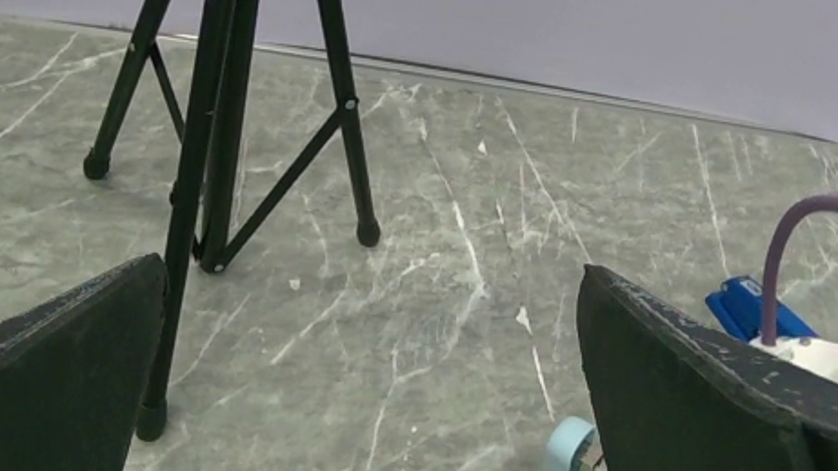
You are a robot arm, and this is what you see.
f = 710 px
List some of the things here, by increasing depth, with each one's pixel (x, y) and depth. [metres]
1. black round object: [95, 168]; 0.532 m
2. black round object: [369, 233]; 0.550 m

